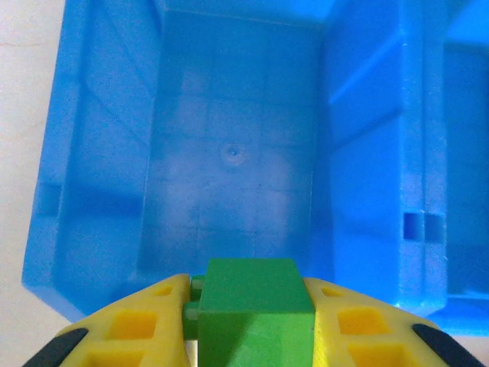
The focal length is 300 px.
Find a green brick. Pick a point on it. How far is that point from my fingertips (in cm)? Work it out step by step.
Where the fingertips would meet: at (249, 294), depth ≈ 9.4 cm
Green brick: at (252, 302), depth ≈ 7.3 cm
Forward = object depth - fingertip depth = 7.3 - 9.4 = -2.1 cm
Right of the fingertips ≈ 0.0 cm
Down from the fingertips ≈ -0.6 cm
Straight-line distance = √(forward² + right² + down²) = √((-2.1)² + 0.0² + (-0.6)²) = 2.2 cm
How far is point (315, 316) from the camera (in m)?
0.07
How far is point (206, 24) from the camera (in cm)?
23.3
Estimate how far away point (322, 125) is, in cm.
22.2
